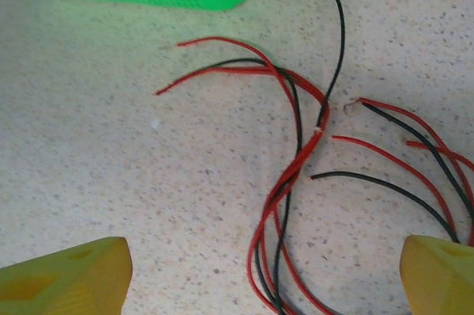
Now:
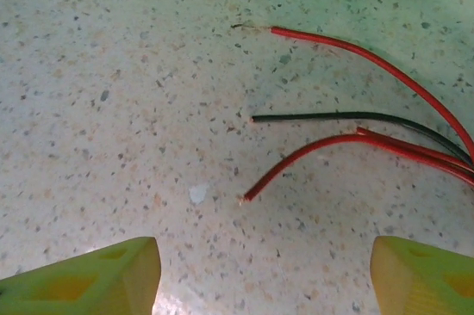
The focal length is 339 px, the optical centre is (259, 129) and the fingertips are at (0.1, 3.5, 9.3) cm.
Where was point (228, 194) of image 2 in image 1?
[168, 119]
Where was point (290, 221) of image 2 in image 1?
[196, 121]
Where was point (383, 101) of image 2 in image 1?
[229, 56]
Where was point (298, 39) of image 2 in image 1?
[189, 44]
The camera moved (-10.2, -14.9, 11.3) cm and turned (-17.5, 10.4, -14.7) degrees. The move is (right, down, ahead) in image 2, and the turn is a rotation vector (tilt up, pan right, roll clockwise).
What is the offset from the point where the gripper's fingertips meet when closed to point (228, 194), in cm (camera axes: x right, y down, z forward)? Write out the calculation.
Same point in image 1: (168, 119)
Lens distortion: small
Corrected for the turn = (168, 119) rotated by (17.5, -10.4, 14.7) degrees = (110, -28)
Parallax in y = -28 − 194 = -222 px
Pixels from centre = -28 − 129 = -157 px
Depth = (focal length × move down − pixels from centre × move ahead) / parallax = (339 × (-14.9) − (-157) × 11.3) / (-222) = (-5051.1 − (-1774.1)) / (-222) = -3277 / (-222) = 14.8 cm
Right of the camera = (x − centre x) × depth / focal length = (228 − 259) × 14.8 / 339 = -1.4 cm
Down from the camera = (y − centre y) × depth / focal length = (194 − 129) × 14.8 / 339 = 2.8 cm
From the fingertips = (right, down, depth) − fingertips = (-1.4, 2.8, 14.8) − (0.1, 3.5, 9.3) = (-1.5, -0.7, 5.5) cm
Between the fingers? no
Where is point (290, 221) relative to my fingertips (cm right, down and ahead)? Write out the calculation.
Same point in image 1: (196, 121)
Lens distortion: small
Corrected for the turn = (196, 121) rotated by (17.5, -10.4, 14.7) degrees = (142, -16)
Parallax in y = -16 − 221 = -237 px
Pixels from centre = -16 − 129 = -145 px
Depth = (focal length × move down − pixels from centre × move ahead) / parallax = (339 × (-14.9) − (-145) × 11.3) / (-237) = (-5051.1 − (-1638.5)) / (-237) = -3412.6 / (-237) = 14.4 cm
Right of the camera = (x − centre x) × depth / focal length = (290 − 259) × 14.4 / 339 = 1.3 cm
Down from the camera = (y − centre y) × depth / focal length = (221 − 129) × 14.4 / 339 = 3.9 cm
From the fingertips = (right, down, depth) − fingertips = (1.3, 3.9, 14.4) − (0.1, 3.5, 9.3) = (1.2, 0.4, 5.1) cm
Between the fingers? no
